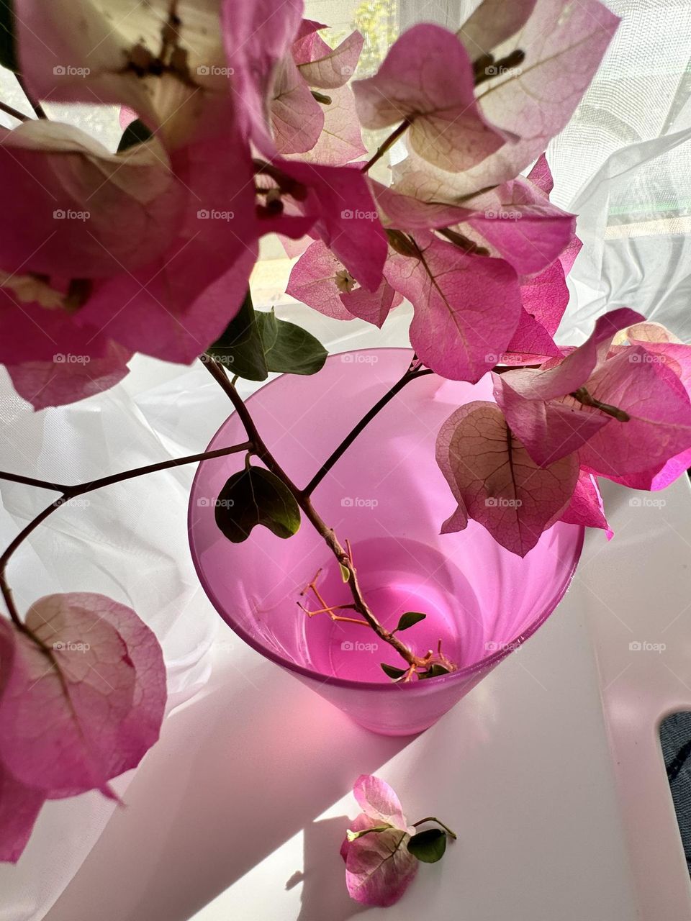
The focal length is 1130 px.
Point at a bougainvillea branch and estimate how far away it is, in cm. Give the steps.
Position in the image: (322, 524)
Edge pixels: (208, 355), (424, 670)
Size in pixels = √((424 − 208)² + (670 − 355)²) = 382 px
Physical size ≈ 10.6 cm
Depth = focal length × physical size / size in pixels = 1130 × 10.6 / 382 = 31.4 cm
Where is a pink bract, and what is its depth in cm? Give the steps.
Position in the image: (378, 848)
Edge pixels: (377, 777), (381, 906)
Size in pixels = √((381 − 377)² + (906 − 777)²) = 129 px
Physical size ≈ 4.3 cm
Depth = focal length × physical size / size in pixels = 1130 × 4.3 / 129 = 37.7 cm
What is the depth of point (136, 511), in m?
0.47
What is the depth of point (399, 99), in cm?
21.6
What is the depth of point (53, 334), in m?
0.21
